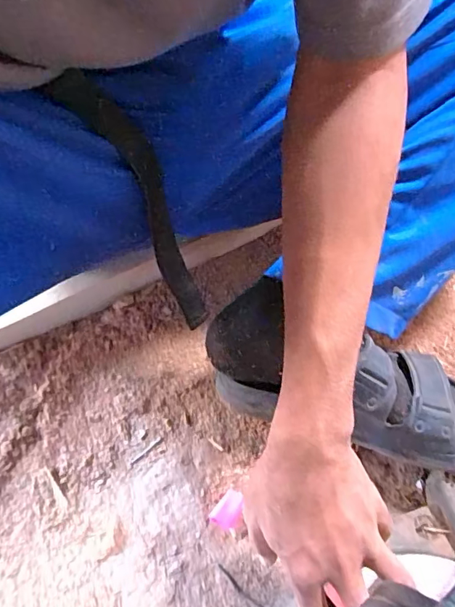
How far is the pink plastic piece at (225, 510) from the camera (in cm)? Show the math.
Opposite edges: (230, 489), (230, 531)
Real size ≈ 3.9 cm
Apparent size = 531 - 489 = 42 px
Focal length ≈ 460 px
Depth = focal length × real size / apparent size = 460 × 3.9 / 42 = 42.7 cm
